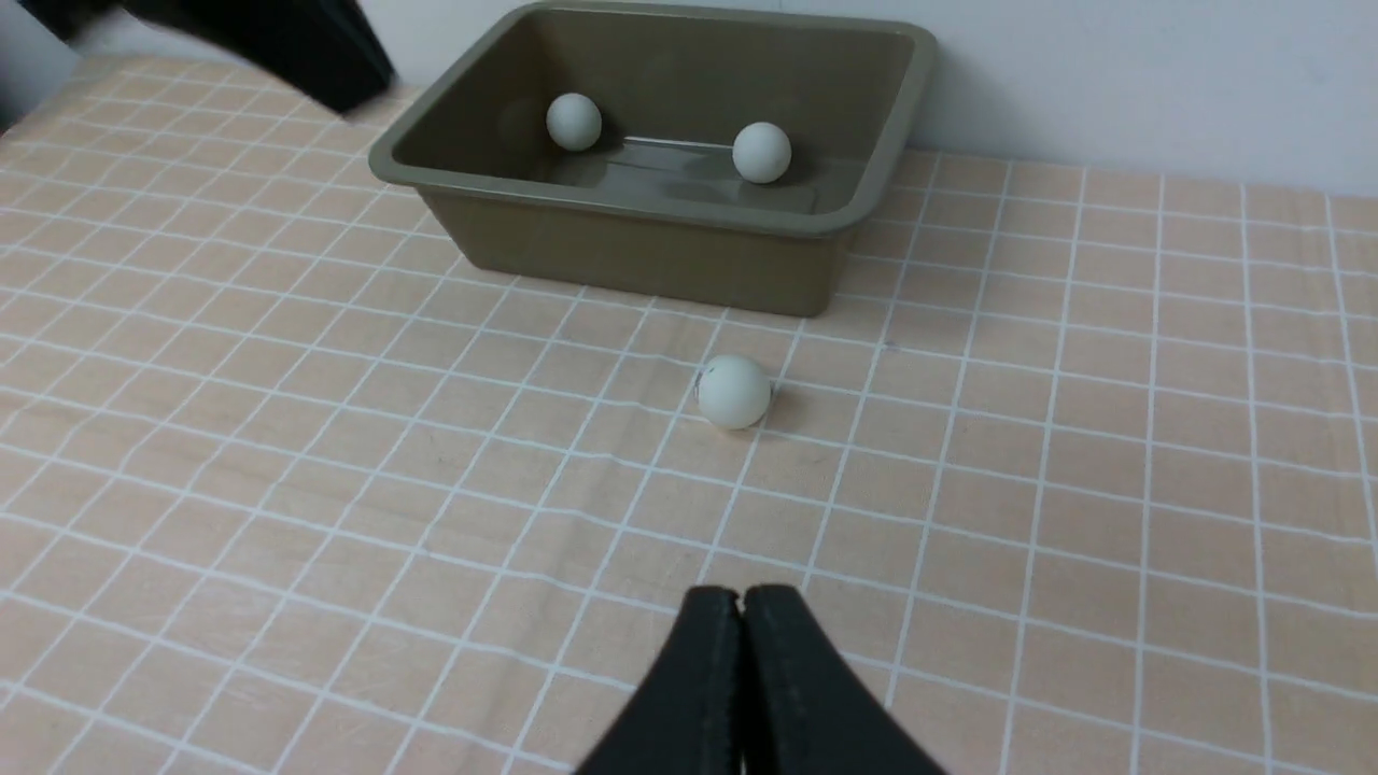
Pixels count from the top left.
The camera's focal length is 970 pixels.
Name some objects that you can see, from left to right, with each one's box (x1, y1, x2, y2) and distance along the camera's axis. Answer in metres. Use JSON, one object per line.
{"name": "olive green bin", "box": [369, 2, 936, 316], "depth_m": 0.520}
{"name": "white ball", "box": [546, 93, 602, 152], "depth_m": 0.699}
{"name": "white ball", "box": [697, 355, 772, 429], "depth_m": 0.500}
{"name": "white ball", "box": [733, 122, 792, 184], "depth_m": 0.657}

